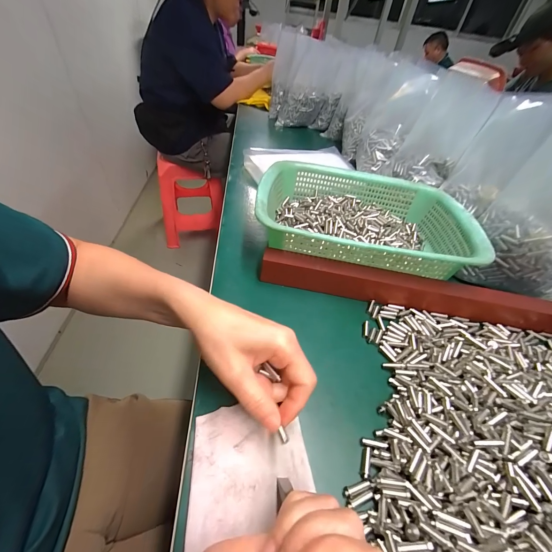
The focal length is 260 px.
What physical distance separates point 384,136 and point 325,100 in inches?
12.35

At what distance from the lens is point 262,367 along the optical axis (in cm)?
20.9

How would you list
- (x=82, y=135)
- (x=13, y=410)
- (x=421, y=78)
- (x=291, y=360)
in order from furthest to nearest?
1. (x=82, y=135)
2. (x=421, y=78)
3. (x=13, y=410)
4. (x=291, y=360)

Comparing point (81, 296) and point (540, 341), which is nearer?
point (81, 296)

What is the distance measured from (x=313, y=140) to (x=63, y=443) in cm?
92.6

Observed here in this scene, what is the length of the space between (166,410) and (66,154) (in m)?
1.697

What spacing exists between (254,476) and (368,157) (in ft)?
2.065

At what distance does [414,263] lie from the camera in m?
0.316

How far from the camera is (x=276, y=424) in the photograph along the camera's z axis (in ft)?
0.612

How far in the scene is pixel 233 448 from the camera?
200mm

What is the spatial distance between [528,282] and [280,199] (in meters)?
0.372

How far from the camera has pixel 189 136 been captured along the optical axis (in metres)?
1.133

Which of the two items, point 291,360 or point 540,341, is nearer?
point 291,360

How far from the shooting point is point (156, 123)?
110.3 centimetres

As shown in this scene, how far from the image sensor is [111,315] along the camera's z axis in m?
0.288

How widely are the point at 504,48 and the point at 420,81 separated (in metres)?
0.971

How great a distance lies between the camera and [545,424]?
0.220m

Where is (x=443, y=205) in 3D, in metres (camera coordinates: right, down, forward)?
(0.266, -0.112, 0.417)

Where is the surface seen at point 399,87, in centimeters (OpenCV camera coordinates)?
(27.1, -41.5, 57.6)

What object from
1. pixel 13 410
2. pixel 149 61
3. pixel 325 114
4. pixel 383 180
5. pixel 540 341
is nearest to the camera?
pixel 13 410

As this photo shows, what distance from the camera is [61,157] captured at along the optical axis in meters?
1.460

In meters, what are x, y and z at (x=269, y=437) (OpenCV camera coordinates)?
(-0.005, 0.129, 0.210)

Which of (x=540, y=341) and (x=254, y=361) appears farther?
(x=540, y=341)
